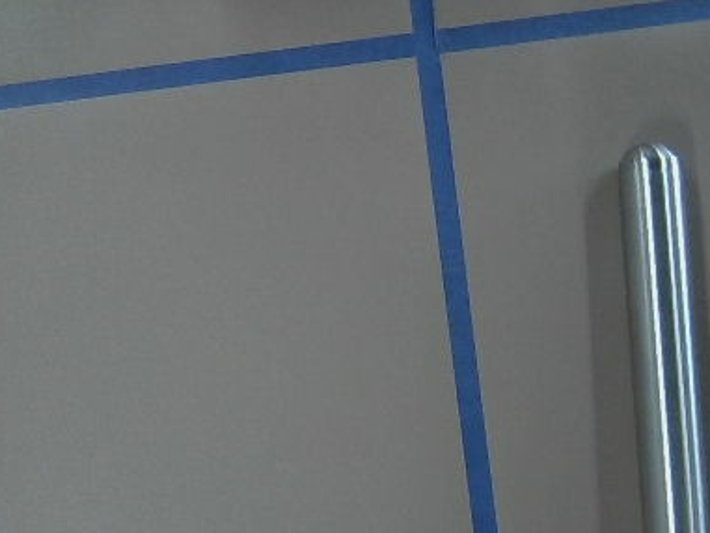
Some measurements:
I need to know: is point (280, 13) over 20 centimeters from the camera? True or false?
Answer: True
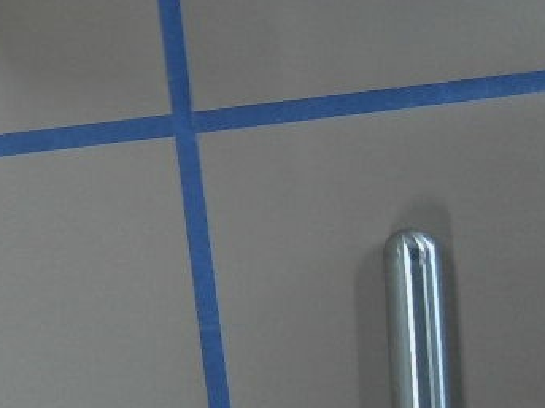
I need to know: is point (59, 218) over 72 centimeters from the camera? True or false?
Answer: False
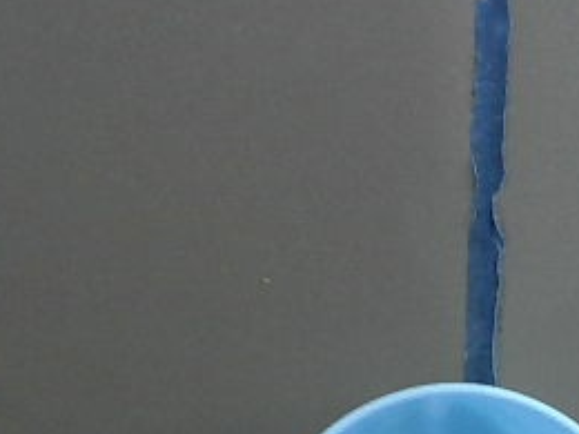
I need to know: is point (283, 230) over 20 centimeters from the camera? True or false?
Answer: True
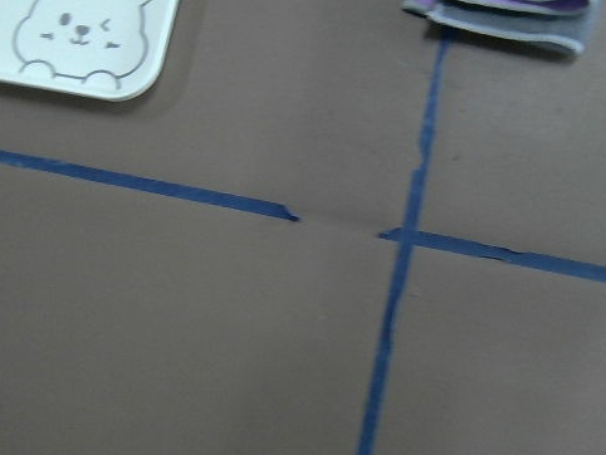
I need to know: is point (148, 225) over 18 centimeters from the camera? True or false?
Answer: True
